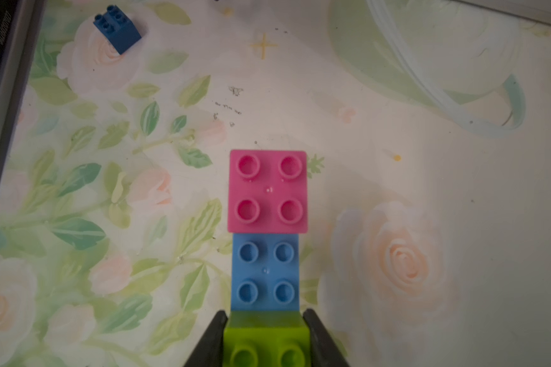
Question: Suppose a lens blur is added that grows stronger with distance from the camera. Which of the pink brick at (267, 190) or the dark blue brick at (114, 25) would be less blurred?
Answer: the pink brick

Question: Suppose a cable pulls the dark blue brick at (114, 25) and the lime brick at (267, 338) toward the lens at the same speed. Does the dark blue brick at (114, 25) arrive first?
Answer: no

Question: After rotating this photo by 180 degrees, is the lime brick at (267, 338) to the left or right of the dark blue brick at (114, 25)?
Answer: left

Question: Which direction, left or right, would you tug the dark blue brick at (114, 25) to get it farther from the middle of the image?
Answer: left

